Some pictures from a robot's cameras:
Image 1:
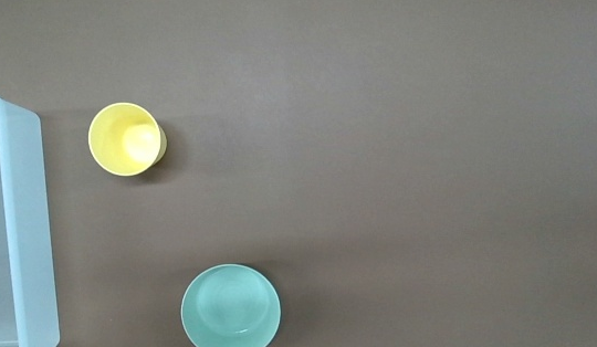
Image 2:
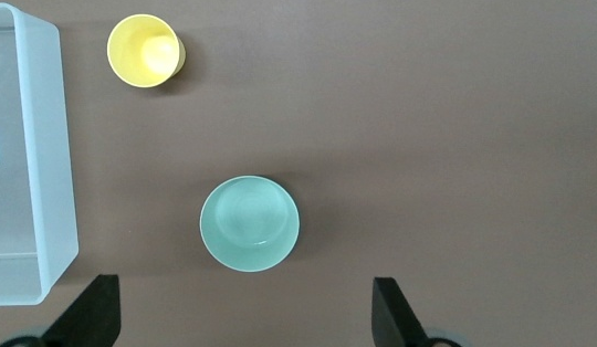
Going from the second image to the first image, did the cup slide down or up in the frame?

down

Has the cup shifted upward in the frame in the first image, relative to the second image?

no

